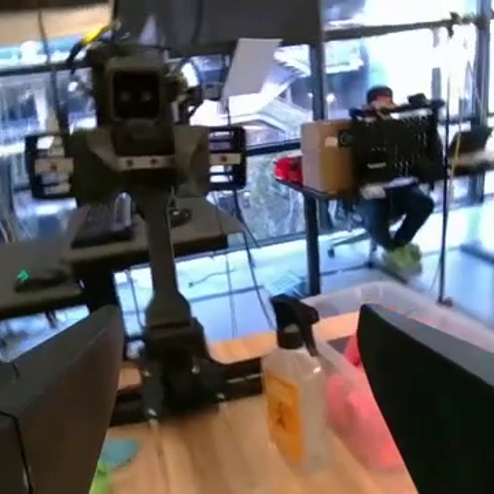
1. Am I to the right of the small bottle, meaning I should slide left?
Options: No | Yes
No
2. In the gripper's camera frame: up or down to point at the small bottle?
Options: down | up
down
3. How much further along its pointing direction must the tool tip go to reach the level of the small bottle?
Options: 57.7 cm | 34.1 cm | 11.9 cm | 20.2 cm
34.1 cm
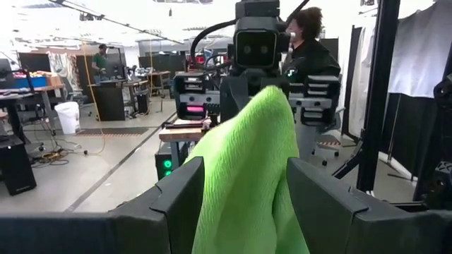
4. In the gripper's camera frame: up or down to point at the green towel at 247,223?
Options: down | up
down
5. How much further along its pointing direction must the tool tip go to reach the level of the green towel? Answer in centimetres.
1.3 cm
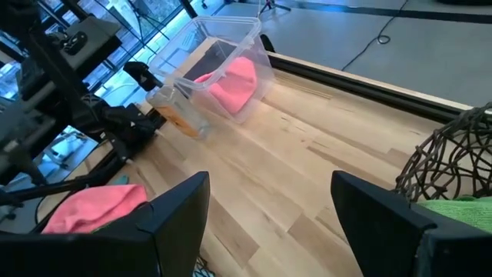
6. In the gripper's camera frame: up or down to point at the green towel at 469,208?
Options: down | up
down
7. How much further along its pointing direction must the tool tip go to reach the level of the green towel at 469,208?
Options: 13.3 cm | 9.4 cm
9.4 cm
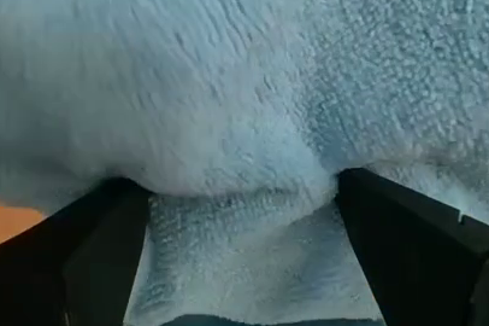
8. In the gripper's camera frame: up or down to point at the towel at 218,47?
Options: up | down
up
